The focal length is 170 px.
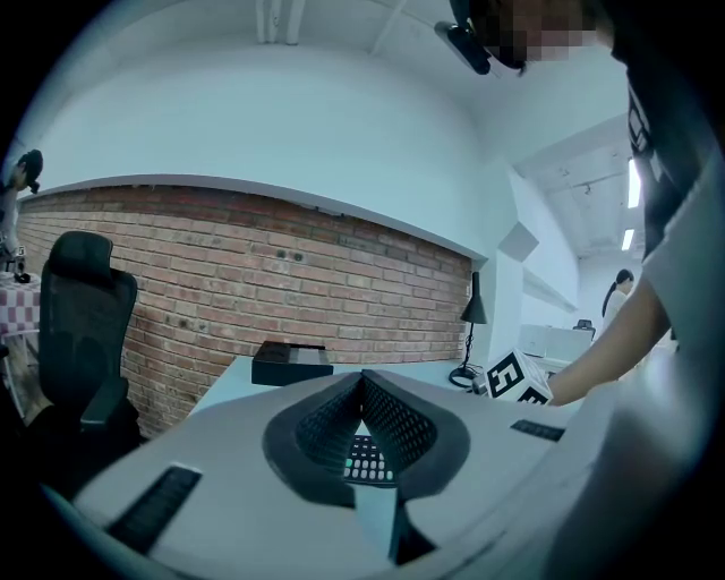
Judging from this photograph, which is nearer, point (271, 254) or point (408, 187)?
point (271, 254)

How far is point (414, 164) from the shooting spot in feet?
2.452

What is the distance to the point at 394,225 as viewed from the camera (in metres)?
0.749

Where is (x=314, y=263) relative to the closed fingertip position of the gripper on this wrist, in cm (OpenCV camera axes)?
(-20.9, -15.1, 59.1)

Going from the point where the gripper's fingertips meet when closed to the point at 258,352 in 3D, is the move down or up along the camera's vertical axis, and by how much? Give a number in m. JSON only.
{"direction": "down", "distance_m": 0.161}

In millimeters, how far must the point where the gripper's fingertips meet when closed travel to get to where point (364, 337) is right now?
678

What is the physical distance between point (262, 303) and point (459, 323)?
1.094 meters

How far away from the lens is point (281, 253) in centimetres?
65.4

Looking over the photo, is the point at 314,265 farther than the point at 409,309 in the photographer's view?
No

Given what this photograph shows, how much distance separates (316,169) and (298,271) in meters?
0.416

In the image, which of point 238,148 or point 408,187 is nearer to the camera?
point 238,148

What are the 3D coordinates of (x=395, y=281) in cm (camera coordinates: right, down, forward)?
(16.8, -2.5, 83.4)

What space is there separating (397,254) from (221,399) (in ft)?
2.858

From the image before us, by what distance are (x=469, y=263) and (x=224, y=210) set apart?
1402mm

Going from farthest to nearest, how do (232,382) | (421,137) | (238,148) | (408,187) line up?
(421,137) → (408,187) → (238,148) → (232,382)

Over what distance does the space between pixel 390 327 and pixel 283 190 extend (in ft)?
2.467

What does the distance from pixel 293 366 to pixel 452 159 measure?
1386 millimetres

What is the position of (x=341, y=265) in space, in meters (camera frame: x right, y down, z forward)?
(-0.090, -0.092, 0.742)

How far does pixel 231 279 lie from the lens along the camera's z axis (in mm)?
580

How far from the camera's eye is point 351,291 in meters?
0.753

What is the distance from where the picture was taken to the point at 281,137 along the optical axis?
0.523 metres

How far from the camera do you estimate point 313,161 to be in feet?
1.874

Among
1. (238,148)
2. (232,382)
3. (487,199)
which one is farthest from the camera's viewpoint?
(487,199)

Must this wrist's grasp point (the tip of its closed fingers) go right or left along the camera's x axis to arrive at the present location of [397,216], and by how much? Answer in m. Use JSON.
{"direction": "right", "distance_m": 0.142}

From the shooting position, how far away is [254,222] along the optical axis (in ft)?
2.017

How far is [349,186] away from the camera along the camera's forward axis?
24.52 inches

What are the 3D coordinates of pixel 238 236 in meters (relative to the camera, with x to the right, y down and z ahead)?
(-0.504, -0.206, 0.591)
